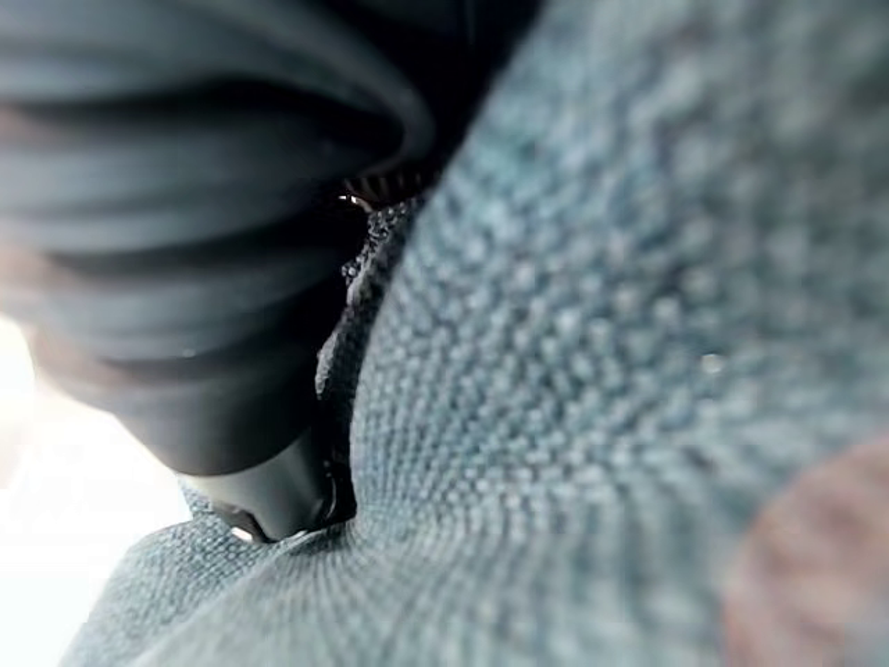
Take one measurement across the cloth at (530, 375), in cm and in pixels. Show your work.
Physical span: about 4.6 cm
Edge pixels: (380, 261), (742, 536)
Span in the image = sqrt((742 - 380)^2 + (536 - 261)^2) = 455 px
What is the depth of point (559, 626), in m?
0.03
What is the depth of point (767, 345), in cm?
3.1
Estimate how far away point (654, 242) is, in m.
0.03
